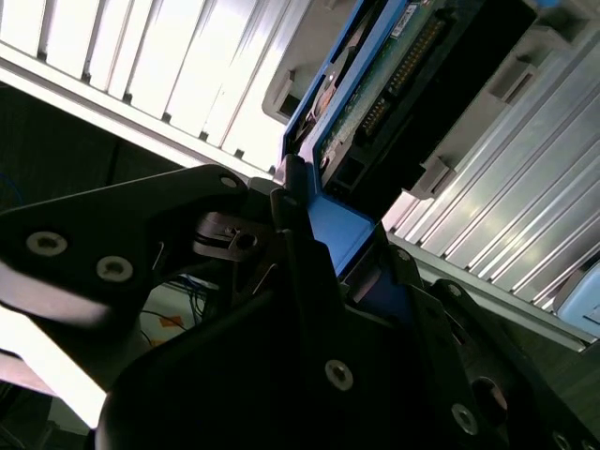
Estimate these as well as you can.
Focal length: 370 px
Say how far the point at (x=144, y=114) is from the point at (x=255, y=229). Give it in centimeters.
approximately 31.3 centimeters
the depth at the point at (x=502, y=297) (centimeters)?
approximately 49.5 centimeters
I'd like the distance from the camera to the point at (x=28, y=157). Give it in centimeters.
approximately 124.5 centimeters
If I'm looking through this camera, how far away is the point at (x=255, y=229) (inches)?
approximately 4.4 inches
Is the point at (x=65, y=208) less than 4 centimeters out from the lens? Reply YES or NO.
NO
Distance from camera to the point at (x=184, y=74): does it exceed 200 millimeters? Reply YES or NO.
YES
